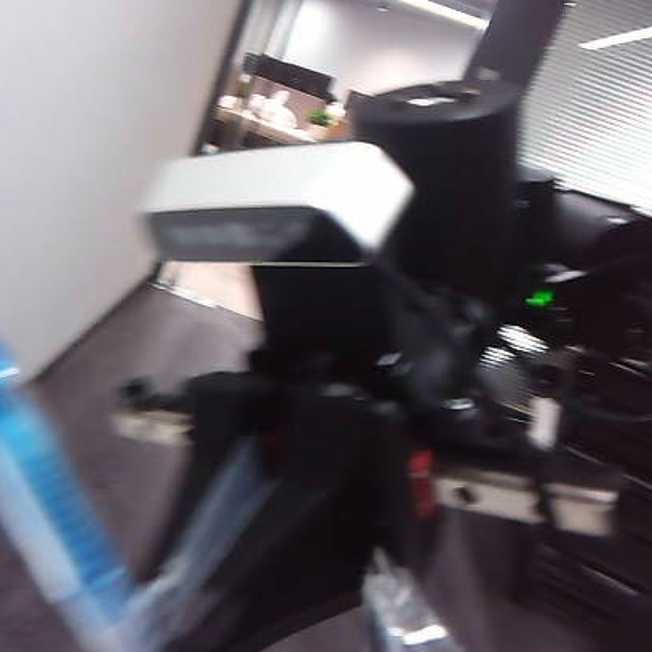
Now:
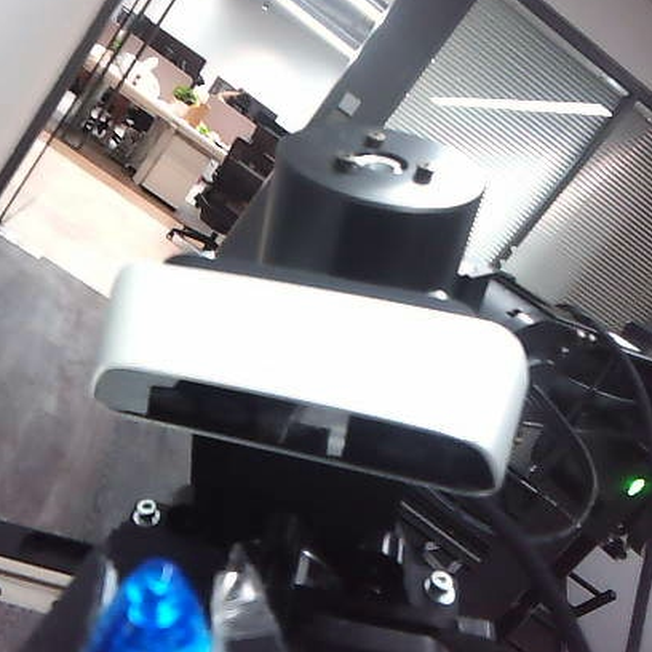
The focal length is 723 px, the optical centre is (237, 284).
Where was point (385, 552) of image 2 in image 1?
moved
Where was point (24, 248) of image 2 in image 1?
[199, 302]
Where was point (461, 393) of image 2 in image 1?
moved
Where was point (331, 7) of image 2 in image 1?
out of view
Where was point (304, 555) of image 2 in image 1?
moved
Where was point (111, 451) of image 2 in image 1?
hidden
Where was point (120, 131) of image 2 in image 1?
hidden
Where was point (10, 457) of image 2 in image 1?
hidden
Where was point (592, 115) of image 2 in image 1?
out of view
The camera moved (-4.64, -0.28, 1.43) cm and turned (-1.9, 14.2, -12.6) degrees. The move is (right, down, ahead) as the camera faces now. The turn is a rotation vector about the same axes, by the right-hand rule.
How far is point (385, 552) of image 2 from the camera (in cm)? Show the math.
In image 1: it moved, so can't triangulate
Estimated depth: about 17.6 cm
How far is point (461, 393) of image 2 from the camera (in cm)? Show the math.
In image 1: it moved, so can't triangulate
Estimated depth: about 12.6 cm
